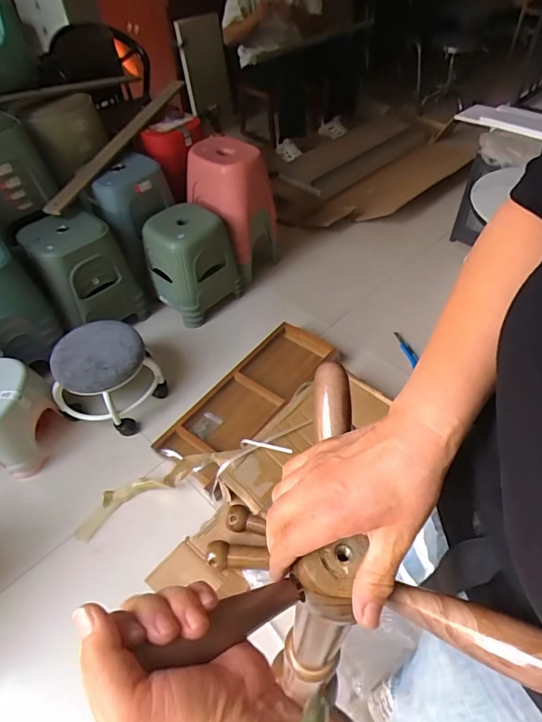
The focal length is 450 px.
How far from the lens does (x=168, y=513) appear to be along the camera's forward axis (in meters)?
1.353

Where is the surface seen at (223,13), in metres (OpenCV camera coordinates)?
(-0.229, -1.655, 2.154)

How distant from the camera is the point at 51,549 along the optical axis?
1.235 meters

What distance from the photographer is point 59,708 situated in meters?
1.052

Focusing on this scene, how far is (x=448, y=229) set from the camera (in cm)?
235.1

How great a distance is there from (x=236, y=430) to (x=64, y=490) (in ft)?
1.768

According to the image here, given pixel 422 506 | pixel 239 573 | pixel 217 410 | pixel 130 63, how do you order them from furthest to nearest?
pixel 130 63, pixel 217 410, pixel 239 573, pixel 422 506

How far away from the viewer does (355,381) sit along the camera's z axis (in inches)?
57.17

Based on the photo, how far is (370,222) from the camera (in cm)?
227.6

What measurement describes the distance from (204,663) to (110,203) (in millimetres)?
1640

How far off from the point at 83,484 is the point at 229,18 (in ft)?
7.267

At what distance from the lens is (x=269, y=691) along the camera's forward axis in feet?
0.798

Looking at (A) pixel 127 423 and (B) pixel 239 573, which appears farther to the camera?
(A) pixel 127 423

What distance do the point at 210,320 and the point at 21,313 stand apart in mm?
681

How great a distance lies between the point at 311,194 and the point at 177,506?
1793 millimetres

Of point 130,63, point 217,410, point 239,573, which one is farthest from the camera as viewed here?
point 130,63

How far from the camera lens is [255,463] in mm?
1247

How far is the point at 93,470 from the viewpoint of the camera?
1351 millimetres

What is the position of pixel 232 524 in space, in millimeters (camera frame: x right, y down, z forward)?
(-102, 437, 1209)

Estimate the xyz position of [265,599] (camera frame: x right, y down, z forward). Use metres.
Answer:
(-0.004, 0.153, 0.290)

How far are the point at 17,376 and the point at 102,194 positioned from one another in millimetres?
711

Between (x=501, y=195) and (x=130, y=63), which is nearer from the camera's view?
(x=501, y=195)

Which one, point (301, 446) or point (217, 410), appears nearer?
point (301, 446)
